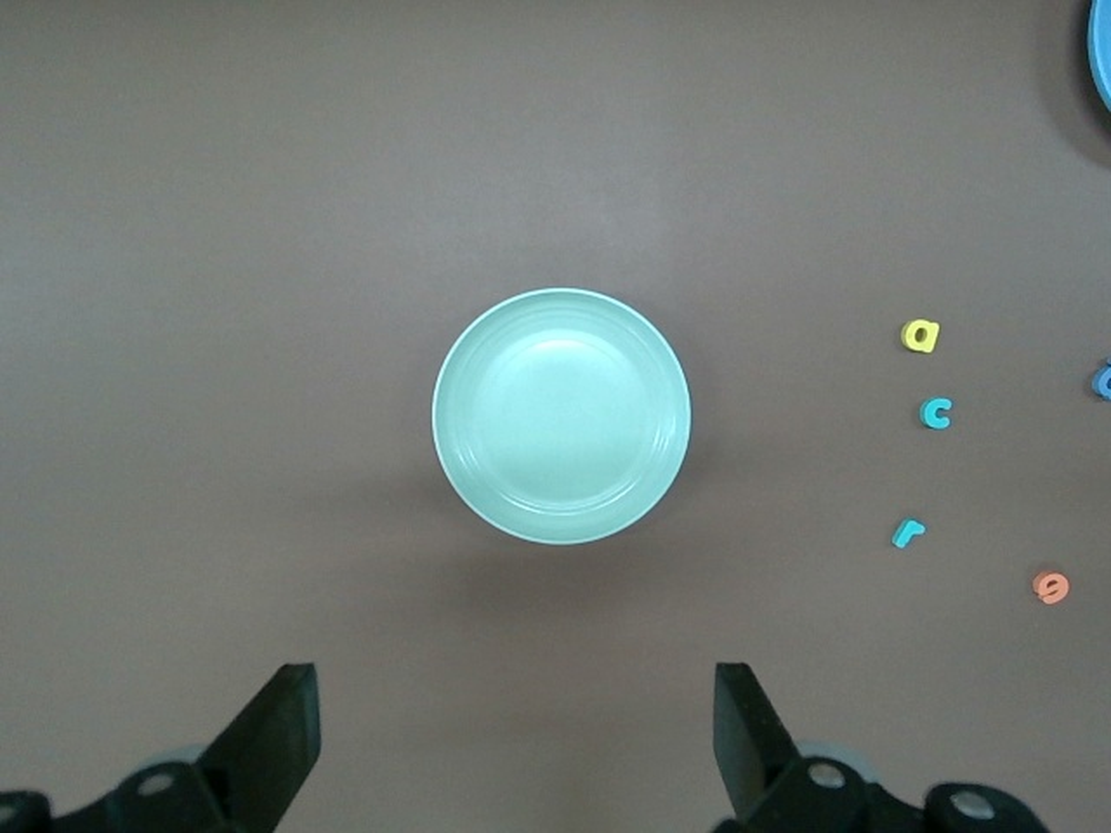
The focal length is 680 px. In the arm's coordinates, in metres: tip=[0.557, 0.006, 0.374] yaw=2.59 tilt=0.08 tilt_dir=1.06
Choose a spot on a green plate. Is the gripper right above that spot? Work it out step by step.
Green plate: pixel (559, 419)
Where the gripper would land: (546, 424)
Offset right in the picture ≈ 0.010 m
Offset up in the picture ≈ 0.004 m
Picture right, in the arm's axes = (cos(yaw), sin(yaw)) = (cos(2.59), sin(2.59)) = (-0.852, 0.524)
Picture up, in the arm's axes = (-sin(yaw), cos(yaw)) = (-0.524, -0.852)
Move = offset right * picture right + offset up * picture up = 0.010 * (-0.852, 0.524) + 0.004 * (-0.524, -0.852) = (-0.011, 0.002) m
New position = tip + move = (0.557, 0.006) + (-0.011, 0.002) = (0.546, 0.008) m
Length of the move = sqrt((-0.011)^2 + 0.002^2) = 0.011 m
Lined up (within 0.02 m)? 0.011 < 0.02, so yes
